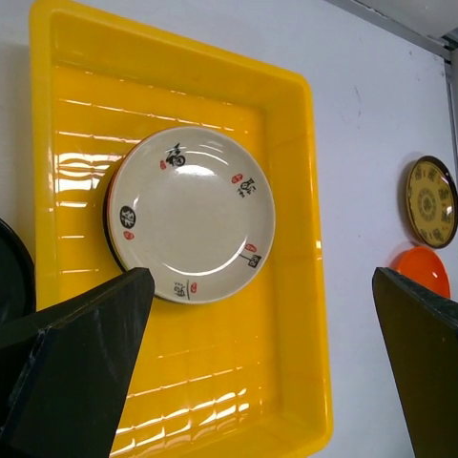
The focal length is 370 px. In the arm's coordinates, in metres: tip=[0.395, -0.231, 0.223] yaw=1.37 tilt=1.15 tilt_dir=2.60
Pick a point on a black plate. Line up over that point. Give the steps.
Black plate: at (0, 264)
Going straight down, the gripper lands at: (121, 284)
Error right in the picture: about -0.085 m
Error up in the picture: about 0.012 m
Picture right, in the arm's axes = (cos(yaw), sin(yaw)) = (cos(1.37), sin(1.37)) = (0.199, 0.980)
Picture up, in the arm's axes = (-sin(yaw), cos(yaw)) = (-0.980, 0.199)
Move = error right * picture right + error up * picture up = -0.085 * (0.199, 0.980) + 0.012 * (-0.980, 0.199) = (-0.029, -0.081) m
New position = tip + move = (0.395, -0.231) + (-0.029, -0.081) = (0.366, -0.312) m
Length of the move = sqrt((-0.029)^2 + (-0.081)^2) = 0.086 m
Lined up already (within 0.02 m)? 0.086 >= 0.02, so no
